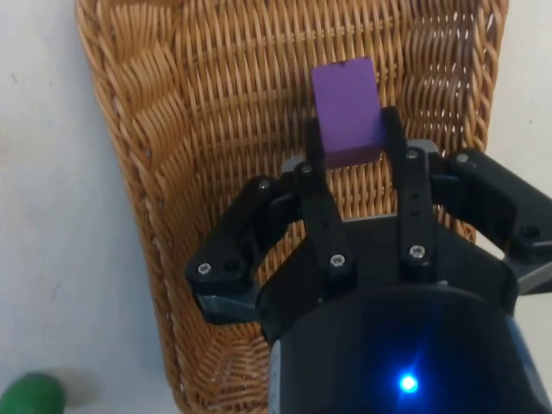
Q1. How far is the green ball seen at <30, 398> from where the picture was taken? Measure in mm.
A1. 368 millimetres

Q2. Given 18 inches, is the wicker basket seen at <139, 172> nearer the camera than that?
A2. yes

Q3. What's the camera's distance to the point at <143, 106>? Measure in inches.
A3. 10.4 inches

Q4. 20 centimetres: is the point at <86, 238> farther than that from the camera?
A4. yes

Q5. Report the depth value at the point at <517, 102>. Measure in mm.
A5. 344 millimetres

